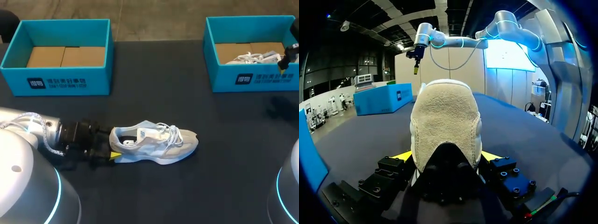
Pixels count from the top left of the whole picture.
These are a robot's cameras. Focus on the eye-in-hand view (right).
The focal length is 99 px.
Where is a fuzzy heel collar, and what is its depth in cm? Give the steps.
Location: (445, 117)
Opposite edges: (409, 126), (480, 123)
Apparent size = √((480 - 409)² + (126 - 123)²) = 71 px
Actual size ≈ 7.2 cm
Depth = focal length × actual size / apparent size = 99 × 7.2 / 71 = 10.0 cm
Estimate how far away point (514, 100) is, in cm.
221.5
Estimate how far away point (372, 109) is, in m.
0.424
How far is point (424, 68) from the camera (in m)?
2.278
